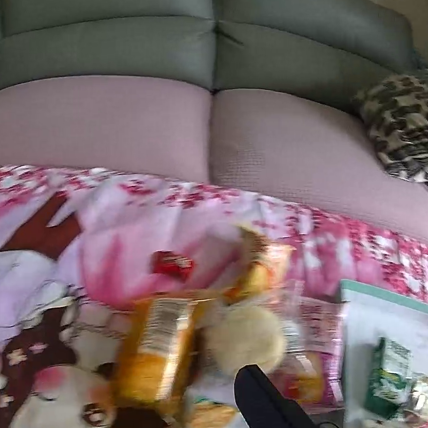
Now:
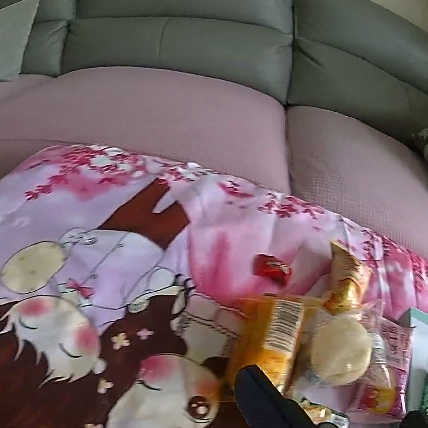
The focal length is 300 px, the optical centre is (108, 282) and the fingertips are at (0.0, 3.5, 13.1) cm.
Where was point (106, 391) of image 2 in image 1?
[8, 405]
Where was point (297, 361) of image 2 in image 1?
[195, 360]
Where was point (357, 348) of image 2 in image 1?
[261, 338]
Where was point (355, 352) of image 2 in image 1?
[260, 342]
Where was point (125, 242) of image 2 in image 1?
[19, 261]
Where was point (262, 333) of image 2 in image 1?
[138, 337]
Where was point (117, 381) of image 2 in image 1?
[17, 395]
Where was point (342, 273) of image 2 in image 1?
[249, 257]
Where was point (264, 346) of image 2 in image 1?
[139, 350]
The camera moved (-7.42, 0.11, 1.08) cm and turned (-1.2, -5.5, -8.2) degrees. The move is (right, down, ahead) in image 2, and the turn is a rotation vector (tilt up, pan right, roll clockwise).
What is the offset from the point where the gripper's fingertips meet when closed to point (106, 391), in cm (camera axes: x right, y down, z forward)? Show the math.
Match in image 1: (8, 405)
Lens distortion: too large to triangulate
Estimated depth ≈ 22.3 cm
Right of the camera ≈ -0.1 cm
Down from the camera ≈ 8.5 cm
Offset = (right, down, depth) - fingertips = (-0.1, 8.5, 22.3) - (0.0, 3.5, 13.1) = (-0.1, 5.0, 9.2) cm
Between the fingers? no
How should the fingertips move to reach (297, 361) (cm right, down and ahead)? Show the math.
Match in image 1: (195, 360)
Lens distortion: too large to triangulate
Estimated depth ≈ 20.8 cm
Right of the camera ≈ 15.8 cm
Down from the camera ≈ 6.6 cm
Offset = (right, down, depth) - fingertips = (15.8, 6.6, 20.8) - (0.0, 3.5, 13.1) = (15.8, 3.1, 7.7) cm
Between the fingers? no
